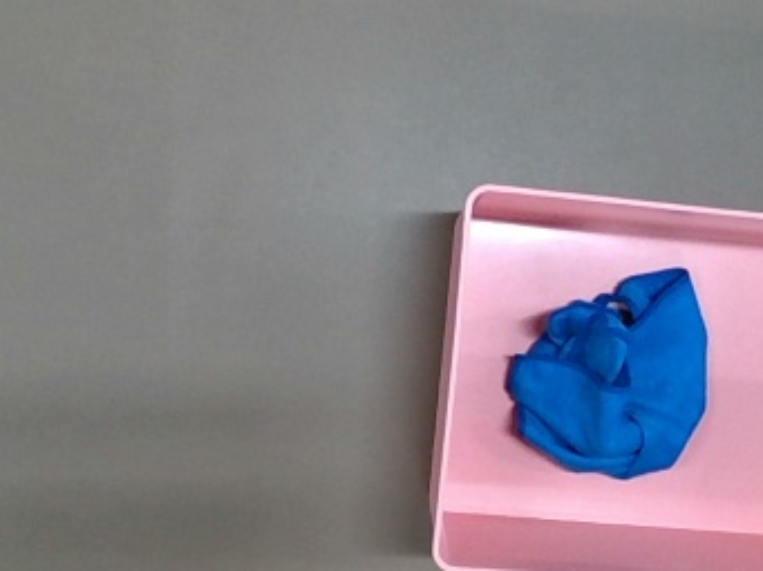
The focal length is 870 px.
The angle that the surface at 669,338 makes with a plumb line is 72 degrees.
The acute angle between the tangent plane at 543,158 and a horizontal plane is 0 degrees.
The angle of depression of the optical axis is 86 degrees.
